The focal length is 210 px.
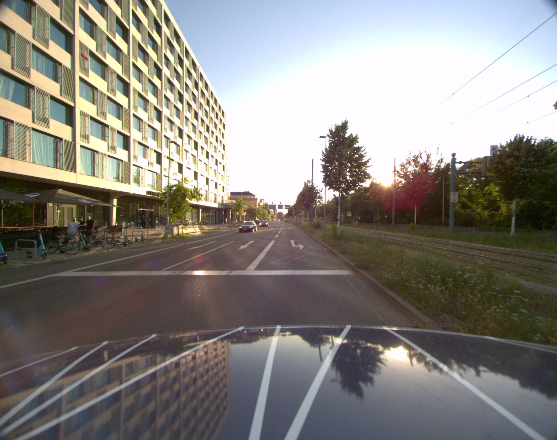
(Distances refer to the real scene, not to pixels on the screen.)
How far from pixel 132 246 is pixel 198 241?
14.9ft

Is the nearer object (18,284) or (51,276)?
(18,284)

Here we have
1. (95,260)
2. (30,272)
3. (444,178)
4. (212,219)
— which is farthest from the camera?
(212,219)

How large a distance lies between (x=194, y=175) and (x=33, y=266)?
31.9 metres

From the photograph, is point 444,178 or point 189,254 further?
point 444,178

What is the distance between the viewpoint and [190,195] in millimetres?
20185

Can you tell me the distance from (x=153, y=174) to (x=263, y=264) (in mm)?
24600

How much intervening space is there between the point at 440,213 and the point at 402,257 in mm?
38449

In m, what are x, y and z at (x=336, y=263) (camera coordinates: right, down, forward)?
(2.14, 1.64, 7.68)

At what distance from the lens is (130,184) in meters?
22.4

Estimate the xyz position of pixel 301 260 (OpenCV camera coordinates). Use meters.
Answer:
(0.94, 1.66, 8.49)

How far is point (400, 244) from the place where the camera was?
12.8 metres

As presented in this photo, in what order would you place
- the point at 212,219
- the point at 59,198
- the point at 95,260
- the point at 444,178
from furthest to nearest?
the point at 212,219 → the point at 444,178 → the point at 59,198 → the point at 95,260

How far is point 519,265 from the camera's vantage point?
23.6 ft

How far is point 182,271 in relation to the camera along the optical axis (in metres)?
7.11

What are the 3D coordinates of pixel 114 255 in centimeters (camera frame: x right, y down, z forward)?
(-857, 186, 1080)

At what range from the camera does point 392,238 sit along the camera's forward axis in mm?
16814

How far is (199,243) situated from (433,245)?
1546 centimetres

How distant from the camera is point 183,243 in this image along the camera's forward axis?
15770 mm

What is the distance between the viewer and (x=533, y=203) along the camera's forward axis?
23.3 meters

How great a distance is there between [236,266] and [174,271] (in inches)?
82.1

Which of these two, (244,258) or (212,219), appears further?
(212,219)

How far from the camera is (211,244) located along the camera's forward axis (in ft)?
48.4
